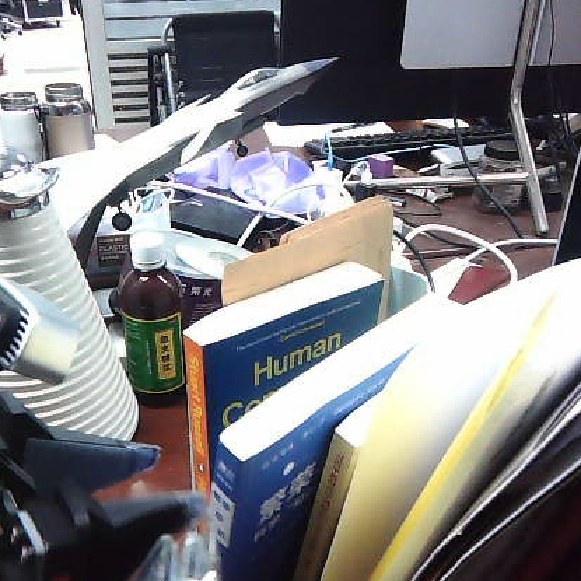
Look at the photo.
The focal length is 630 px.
### What is the projected distance from the fingertips to the white ribbed conical jug at column 38, row 307 along the approach direction? A rough figure will do.
5 inches

### Check whether the end effector's approach axis comes within 2 inches of the white ribbed conical jug at column 38, row 307. Reply YES or NO.
NO

